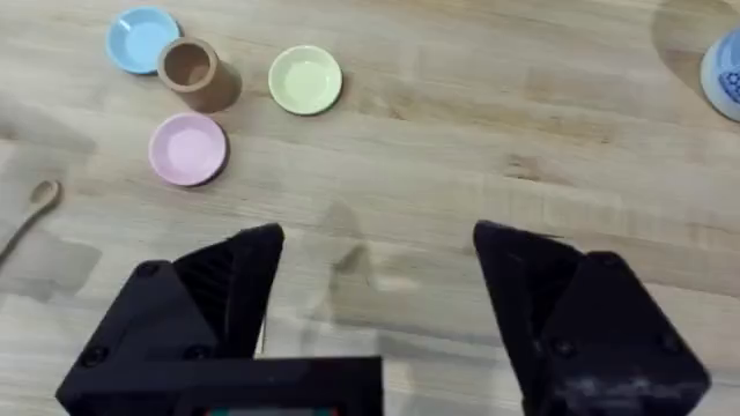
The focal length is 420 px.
[request] 5 cm wide hole, the pink plate near [189, 139] pass or not
[reply] No
[request] need width of the brown cup
A rough figure will do.
[reply] 5 cm
[request] Between the brown cup near [214, 91] and the light blue plate near [142, 32], how far is it? A rough figure will do.
[reply] 13 cm
